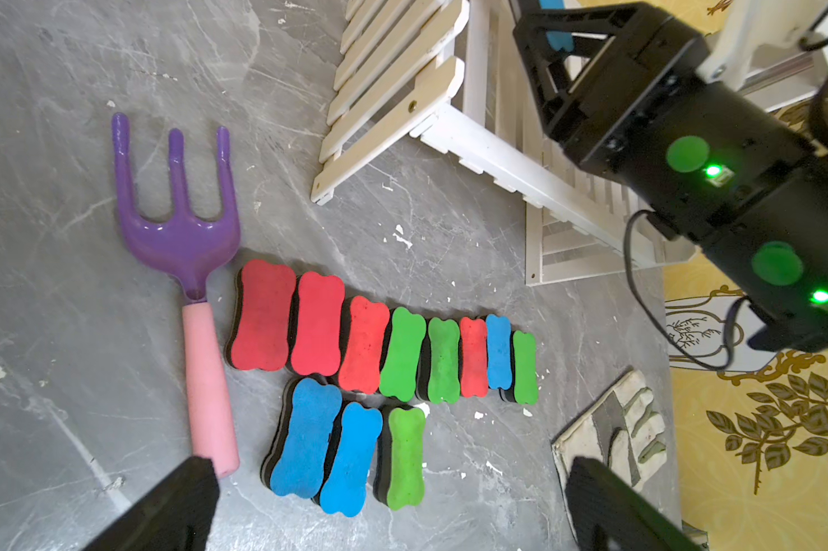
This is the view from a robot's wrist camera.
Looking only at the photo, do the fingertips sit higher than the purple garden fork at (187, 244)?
no
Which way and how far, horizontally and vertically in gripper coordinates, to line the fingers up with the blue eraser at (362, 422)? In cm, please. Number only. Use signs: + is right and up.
-1.7, -14.6
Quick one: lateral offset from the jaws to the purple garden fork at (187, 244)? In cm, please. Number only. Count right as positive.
-13.3
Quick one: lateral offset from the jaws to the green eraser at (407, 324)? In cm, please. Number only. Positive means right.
2.0
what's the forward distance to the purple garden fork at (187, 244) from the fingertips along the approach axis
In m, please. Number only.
0.169
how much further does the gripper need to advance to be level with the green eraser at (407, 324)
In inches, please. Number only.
8.4
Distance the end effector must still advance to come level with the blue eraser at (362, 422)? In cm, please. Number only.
14.8
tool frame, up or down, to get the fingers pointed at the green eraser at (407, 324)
down
